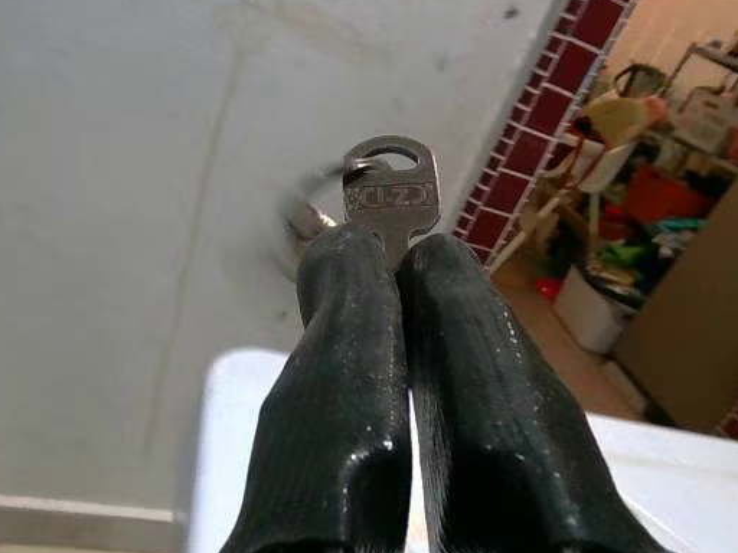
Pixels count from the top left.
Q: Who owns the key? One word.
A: Unknown
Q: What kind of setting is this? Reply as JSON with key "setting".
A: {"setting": "indoors, with a cluttered area in the background"}
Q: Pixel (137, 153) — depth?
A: 601 millimetres or so.
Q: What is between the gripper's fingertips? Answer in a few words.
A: A metal key
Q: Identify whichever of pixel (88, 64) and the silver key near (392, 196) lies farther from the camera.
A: Pixel (88, 64) is deeper.
